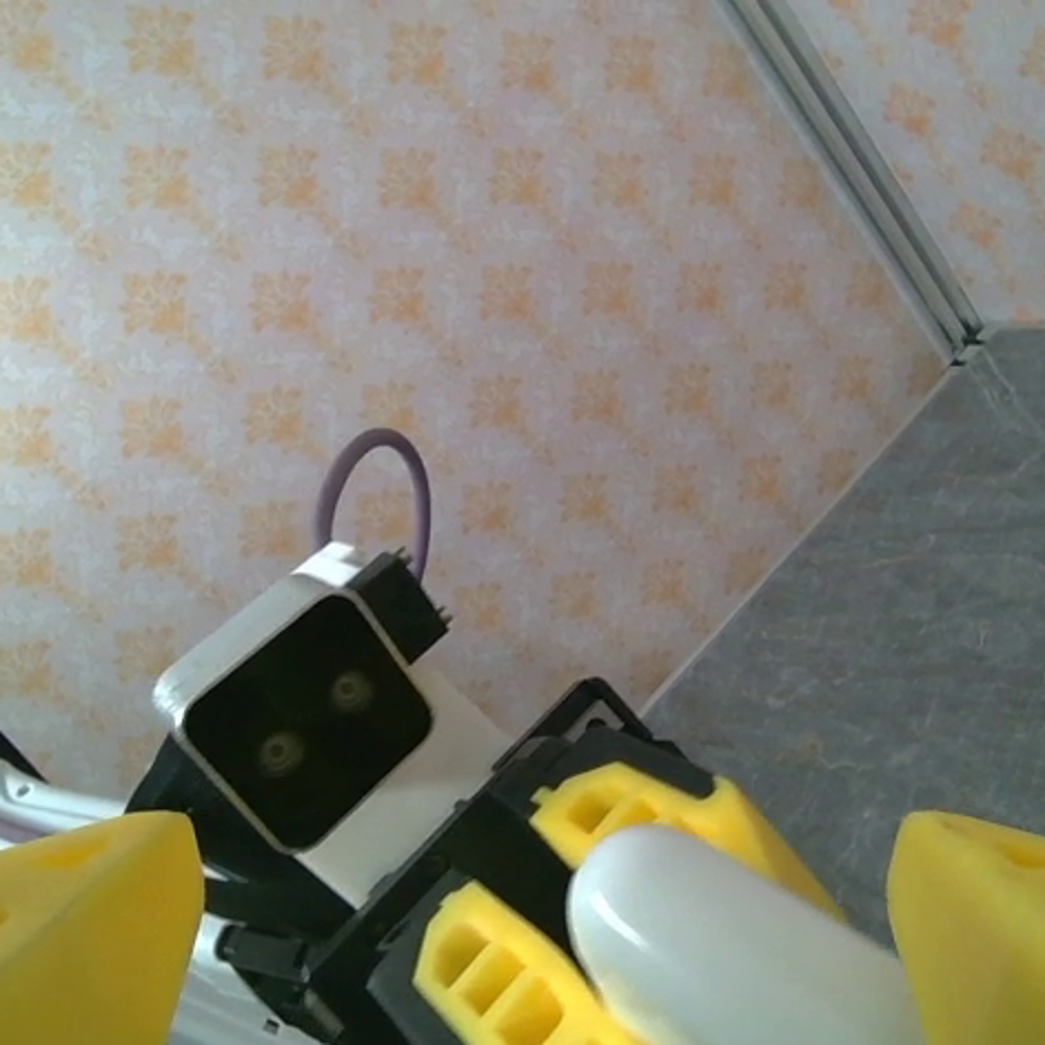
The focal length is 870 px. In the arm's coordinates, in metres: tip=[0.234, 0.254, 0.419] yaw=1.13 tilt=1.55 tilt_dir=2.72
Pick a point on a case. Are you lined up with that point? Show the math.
Case: at (733, 944)
Where the gripper would land if lowered straight down: (688, 972)
Error right in the image ~ 0.007 m
Error up in the image ~ 0.002 m
Image right, in the arm's axes = (cos(yaw), sin(yaw)) = (cos(1.13), sin(1.13)) = (0.427, 0.904)
Image up, in the arm's axes = (-sin(yaw), cos(yaw)) = (-0.904, 0.427)
Move = error right * image right + error up * image up = 0.007 * (0.427, 0.904) + 0.002 * (-0.904, 0.427) = (0.001, 0.007) m
New position = tip + move = (0.234, 0.254) + (0.001, 0.007) = (0.235, 0.261) m
Length of the move = sqrt(0.001**2 + 0.007**2) = 0.007 m
Lined up (within 0.02 m)? 0.007 < 0.02, so yes
